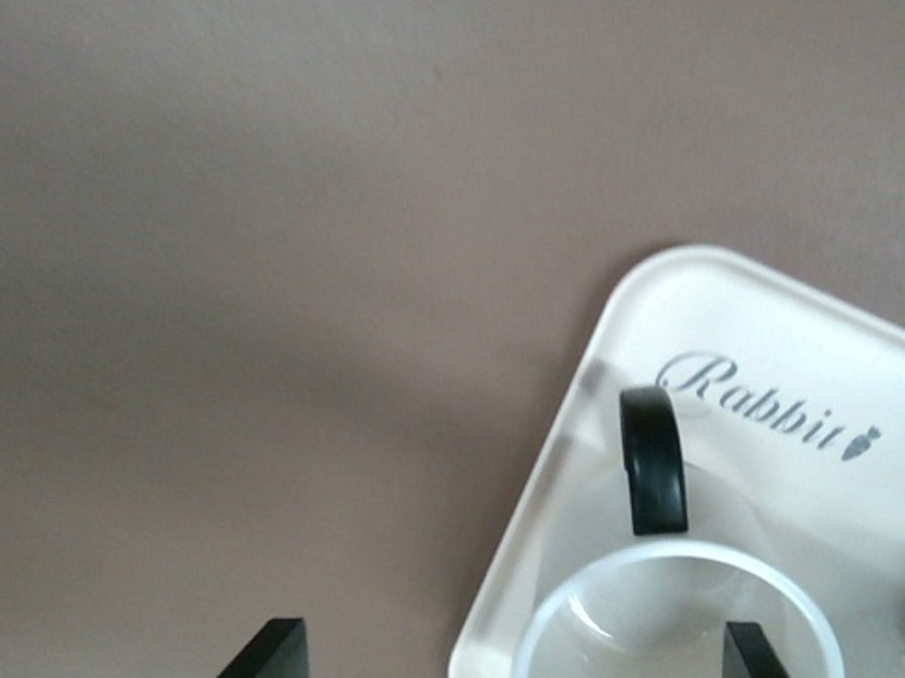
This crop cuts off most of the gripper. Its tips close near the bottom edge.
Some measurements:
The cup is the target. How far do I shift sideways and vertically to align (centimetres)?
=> right 3.7 / up 1.4
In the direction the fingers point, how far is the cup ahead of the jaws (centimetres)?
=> 3.5
